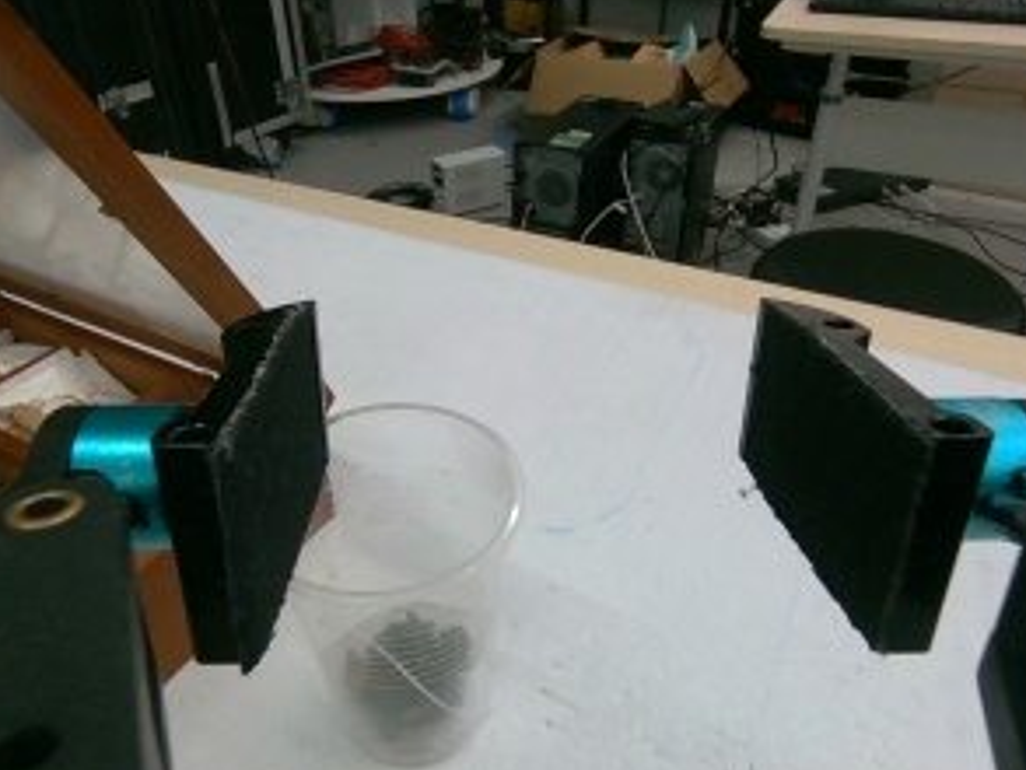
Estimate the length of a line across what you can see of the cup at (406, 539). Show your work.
Physical size ≈ 10.2 cm
Endpoints: (372, 753), (428, 408)
Size in the image = √((428 - 372)² + (753 - 408)²) = 350 px
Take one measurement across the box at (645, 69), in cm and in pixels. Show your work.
Physical size ≈ 65.9 cm
Endpoints: (532, 74), (731, 66)
Size in the image = √((731 - 532)² + (74 - 66)²) = 199 px
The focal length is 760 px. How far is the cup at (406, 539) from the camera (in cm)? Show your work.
Distance = focal length · physical size / size in the image = 760 · 10.2 / 350 = 22.1 cm
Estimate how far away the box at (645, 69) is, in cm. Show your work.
Distance = focal length · physical size / size in the image = 760 · 65.9 / 199 = 251.7 cm
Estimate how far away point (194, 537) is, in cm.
7.6
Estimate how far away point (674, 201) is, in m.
1.727
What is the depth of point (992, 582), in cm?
27.8
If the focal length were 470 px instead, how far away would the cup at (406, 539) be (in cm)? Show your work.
Distance = focal length · physical size / size in the image = 470 · 10.2 / 350 = 13.7 cm
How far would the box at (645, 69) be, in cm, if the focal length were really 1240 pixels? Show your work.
Distance = focal length · physical size / size in the image = 1240 · 65.9 / 199 = 410.6 cm
